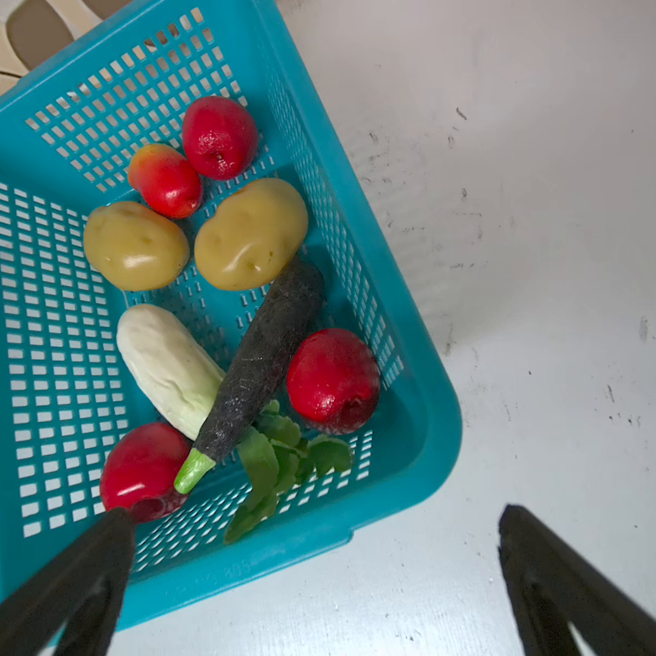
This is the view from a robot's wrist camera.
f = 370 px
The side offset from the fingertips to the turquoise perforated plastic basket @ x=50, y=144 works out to 23 cm left.
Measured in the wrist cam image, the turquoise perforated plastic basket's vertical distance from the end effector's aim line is 7 cm up.
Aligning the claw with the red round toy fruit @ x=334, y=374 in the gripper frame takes 1 cm right and 4 cm down.
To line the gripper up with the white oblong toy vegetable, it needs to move 10 cm left.
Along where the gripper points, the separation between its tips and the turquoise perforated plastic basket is 29 cm.
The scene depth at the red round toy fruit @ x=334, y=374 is 22 cm.
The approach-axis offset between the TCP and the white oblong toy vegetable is 15 cm.
